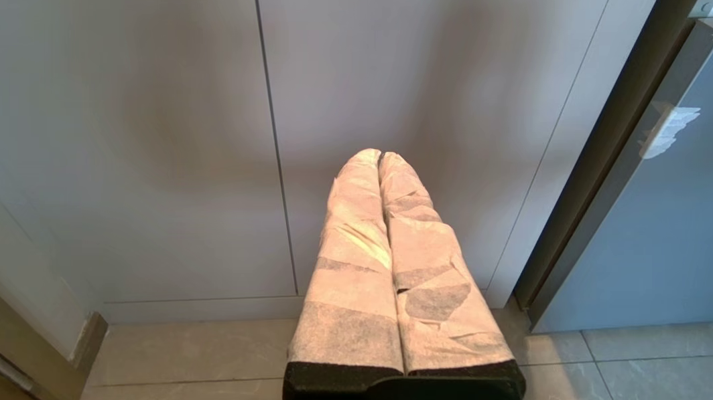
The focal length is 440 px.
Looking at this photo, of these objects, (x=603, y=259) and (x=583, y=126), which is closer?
(x=583, y=126)

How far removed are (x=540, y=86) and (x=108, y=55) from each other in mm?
615

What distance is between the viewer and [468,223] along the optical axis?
90.0 centimetres

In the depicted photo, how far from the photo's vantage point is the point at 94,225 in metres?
0.800

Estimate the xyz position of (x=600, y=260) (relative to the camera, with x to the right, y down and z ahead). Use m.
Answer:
(0.472, 0.117, 0.887)

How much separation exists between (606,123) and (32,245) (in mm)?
1057

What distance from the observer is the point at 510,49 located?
24.55 inches

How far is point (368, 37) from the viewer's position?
592 millimetres

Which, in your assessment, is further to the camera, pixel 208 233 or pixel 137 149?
pixel 208 233

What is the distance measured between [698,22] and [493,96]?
0.264 meters

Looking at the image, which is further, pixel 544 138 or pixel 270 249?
pixel 270 249

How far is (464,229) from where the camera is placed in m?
0.911

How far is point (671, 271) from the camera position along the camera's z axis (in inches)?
37.05

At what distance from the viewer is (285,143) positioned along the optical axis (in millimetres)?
711

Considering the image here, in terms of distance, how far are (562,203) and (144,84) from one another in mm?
797

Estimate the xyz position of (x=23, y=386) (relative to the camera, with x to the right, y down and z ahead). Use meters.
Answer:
(-0.611, 0.341, 0.788)

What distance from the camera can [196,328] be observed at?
1.088m

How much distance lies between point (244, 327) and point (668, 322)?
3.382 feet

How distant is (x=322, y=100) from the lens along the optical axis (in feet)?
2.153

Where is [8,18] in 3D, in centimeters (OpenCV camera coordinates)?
(-43.0, -22.4, 51.9)

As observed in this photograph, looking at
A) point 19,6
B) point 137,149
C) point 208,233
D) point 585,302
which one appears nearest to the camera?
point 19,6

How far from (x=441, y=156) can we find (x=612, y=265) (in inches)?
17.29

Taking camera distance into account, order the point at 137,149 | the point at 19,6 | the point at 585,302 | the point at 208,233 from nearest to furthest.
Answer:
the point at 19,6 < the point at 137,149 < the point at 208,233 < the point at 585,302
